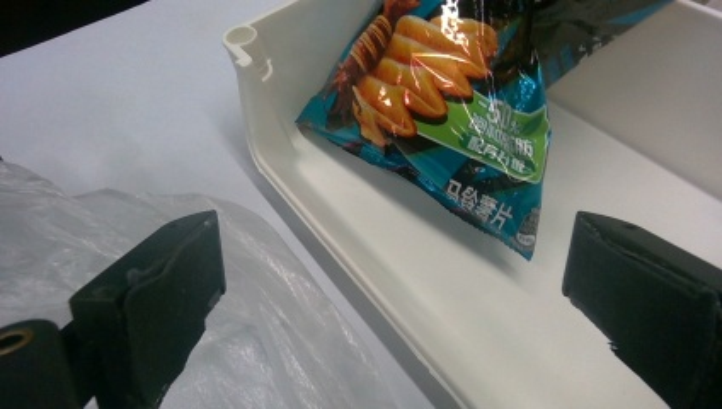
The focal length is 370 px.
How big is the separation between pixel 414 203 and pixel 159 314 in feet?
0.579

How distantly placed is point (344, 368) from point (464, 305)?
0.226ft

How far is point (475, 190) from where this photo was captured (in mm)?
183

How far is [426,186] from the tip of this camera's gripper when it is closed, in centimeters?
9.6

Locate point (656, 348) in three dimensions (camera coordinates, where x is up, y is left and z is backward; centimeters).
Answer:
(-2.6, -5.3, -6.6)

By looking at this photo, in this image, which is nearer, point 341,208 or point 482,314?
point 482,314

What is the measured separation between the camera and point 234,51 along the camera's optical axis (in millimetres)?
191

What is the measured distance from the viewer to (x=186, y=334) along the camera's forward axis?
0.073 meters

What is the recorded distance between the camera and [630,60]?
218 millimetres

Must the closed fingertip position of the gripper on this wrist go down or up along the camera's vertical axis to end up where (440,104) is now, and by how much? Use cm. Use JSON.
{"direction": "up", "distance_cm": 5.5}

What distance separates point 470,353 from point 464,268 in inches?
1.74

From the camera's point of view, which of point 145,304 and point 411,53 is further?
point 411,53

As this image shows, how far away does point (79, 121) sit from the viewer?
284 millimetres

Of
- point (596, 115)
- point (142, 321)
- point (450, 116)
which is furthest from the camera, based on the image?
point (596, 115)

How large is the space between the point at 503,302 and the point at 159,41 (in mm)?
356

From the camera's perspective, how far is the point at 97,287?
0.197 ft

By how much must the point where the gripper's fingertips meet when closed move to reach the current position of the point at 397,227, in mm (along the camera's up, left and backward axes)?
(-7, -13, -106)

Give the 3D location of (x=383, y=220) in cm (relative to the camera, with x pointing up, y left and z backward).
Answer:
(-1.0, -1.4, -22.2)

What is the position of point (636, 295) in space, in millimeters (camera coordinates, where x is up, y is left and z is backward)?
(-17, -52, -70)

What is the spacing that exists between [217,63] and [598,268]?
0.318 m

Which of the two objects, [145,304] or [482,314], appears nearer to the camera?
[145,304]

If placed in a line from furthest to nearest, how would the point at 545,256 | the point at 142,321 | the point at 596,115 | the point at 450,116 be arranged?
the point at 596,115 > the point at 545,256 > the point at 450,116 > the point at 142,321

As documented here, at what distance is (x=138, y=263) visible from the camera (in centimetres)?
6.7

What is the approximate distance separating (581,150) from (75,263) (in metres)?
0.322

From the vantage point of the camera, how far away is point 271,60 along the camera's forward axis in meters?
0.224

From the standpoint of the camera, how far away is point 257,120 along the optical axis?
0.210 metres

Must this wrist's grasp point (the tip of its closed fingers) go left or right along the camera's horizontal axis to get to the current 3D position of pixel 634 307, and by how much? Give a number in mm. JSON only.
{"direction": "right", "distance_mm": 43}
